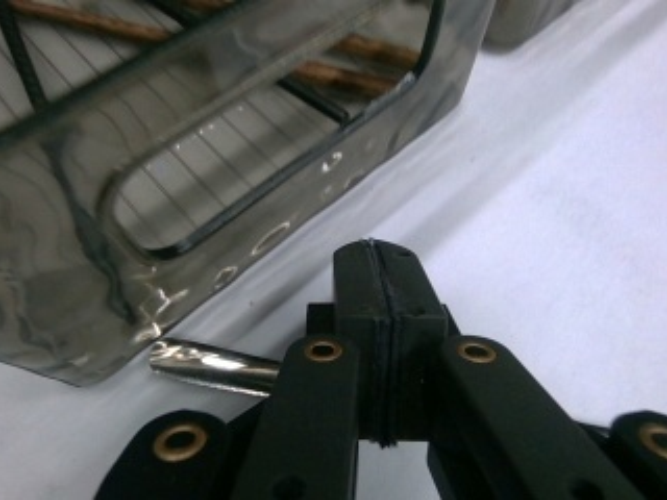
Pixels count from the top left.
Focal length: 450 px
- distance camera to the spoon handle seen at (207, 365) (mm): 120
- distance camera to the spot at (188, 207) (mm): 143
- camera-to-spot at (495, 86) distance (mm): 164
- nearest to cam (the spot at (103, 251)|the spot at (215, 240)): spot at (103, 251)
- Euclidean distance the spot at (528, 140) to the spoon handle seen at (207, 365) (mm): 126
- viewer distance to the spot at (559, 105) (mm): 161
